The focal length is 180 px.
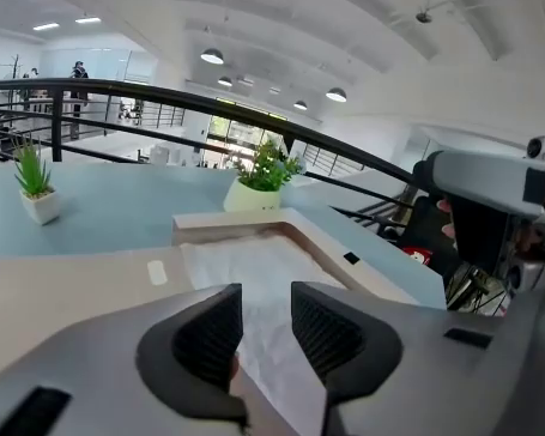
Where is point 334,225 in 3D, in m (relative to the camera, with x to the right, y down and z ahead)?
(0.191, 0.026, 0.543)

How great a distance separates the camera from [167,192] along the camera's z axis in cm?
38.0

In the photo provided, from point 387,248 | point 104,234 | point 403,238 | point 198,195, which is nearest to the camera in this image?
point 104,234

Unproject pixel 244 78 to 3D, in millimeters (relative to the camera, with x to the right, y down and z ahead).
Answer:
(-956, -4846, 5212)

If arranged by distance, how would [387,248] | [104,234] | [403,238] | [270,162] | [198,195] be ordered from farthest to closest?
[403,238] > [387,248] > [198,195] > [270,162] > [104,234]

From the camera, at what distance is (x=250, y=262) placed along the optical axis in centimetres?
28.1

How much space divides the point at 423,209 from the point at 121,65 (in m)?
6.826

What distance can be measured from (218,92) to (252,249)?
7476 millimetres

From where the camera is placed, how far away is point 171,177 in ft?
1.498

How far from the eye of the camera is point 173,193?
15.17 inches

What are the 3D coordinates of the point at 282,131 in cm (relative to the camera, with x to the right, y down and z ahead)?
(4.9, -42.8, 83.1)

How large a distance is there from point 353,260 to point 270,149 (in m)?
0.248

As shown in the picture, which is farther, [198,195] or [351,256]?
[198,195]

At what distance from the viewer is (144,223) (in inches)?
10.56

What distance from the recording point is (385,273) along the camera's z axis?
1.244 feet

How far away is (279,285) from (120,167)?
1.676 feet

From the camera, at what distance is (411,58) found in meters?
2.524

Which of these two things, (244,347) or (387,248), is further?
(387,248)

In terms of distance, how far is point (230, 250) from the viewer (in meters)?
0.287

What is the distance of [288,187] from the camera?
29.56 inches

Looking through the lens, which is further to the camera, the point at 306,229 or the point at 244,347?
the point at 306,229

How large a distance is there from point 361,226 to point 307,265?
388 mm

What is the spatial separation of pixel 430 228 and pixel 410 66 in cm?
456.0
